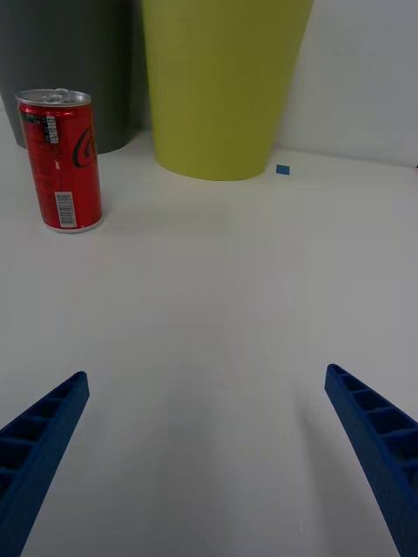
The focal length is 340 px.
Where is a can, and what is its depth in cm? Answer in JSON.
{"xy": [61, 161], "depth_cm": 25.5}
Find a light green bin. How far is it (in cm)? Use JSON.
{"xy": [224, 82], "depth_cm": 35.2}
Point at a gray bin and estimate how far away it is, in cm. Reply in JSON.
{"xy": [75, 70], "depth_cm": 38.9}
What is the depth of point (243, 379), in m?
0.197
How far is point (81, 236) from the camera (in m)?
0.300
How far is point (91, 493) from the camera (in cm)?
14.3
